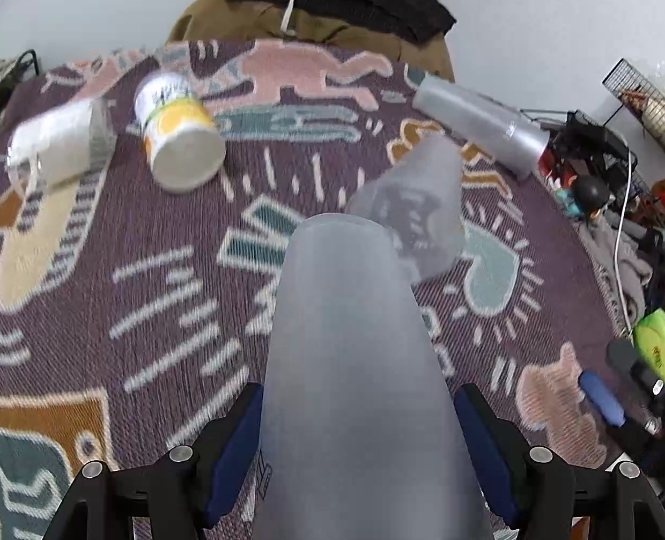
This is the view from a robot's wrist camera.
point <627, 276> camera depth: 33.5 cm
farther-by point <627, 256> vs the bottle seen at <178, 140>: 13.1 cm
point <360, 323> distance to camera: 10.5 cm
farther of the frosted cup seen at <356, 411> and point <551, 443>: Point <551, 443>
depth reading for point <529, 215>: 37.5 cm
